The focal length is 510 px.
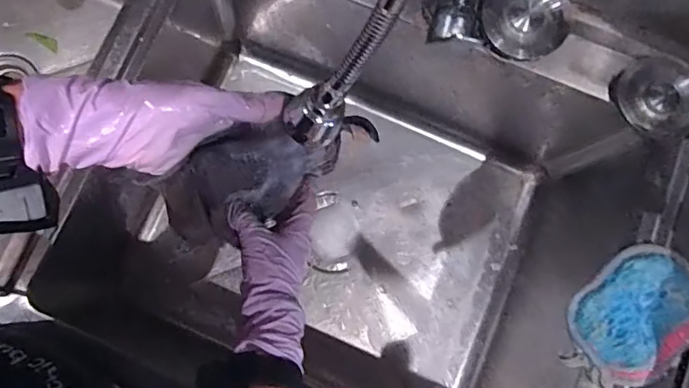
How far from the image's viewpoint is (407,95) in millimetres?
728

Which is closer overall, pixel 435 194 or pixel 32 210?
pixel 32 210

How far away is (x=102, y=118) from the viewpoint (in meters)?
0.315

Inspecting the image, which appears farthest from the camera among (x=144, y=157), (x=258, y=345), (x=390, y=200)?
(x=390, y=200)

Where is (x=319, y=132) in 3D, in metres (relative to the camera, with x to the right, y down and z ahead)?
(-0.018, -0.044, 0.360)

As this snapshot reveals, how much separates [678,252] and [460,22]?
0.302 meters

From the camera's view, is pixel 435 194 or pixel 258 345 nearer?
pixel 258 345

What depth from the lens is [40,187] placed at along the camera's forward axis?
299 mm

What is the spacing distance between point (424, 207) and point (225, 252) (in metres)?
0.297

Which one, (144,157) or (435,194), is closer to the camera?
(144,157)

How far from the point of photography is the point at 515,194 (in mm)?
771

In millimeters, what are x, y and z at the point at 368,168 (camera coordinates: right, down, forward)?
(34, -39, 771)

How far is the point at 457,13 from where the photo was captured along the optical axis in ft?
1.566

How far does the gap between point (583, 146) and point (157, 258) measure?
22.81 inches

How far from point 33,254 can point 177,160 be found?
0.724ft

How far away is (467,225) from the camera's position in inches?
29.80

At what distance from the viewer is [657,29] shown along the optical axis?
562 mm

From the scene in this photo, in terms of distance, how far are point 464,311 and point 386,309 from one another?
0.358 feet

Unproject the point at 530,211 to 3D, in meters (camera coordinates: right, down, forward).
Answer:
(0.263, 0.024, 0.760)

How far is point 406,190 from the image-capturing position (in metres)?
0.763

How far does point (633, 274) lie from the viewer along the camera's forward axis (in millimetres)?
496

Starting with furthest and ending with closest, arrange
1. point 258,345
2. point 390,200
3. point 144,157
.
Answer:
point 390,200
point 258,345
point 144,157

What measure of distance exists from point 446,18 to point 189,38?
0.447 meters
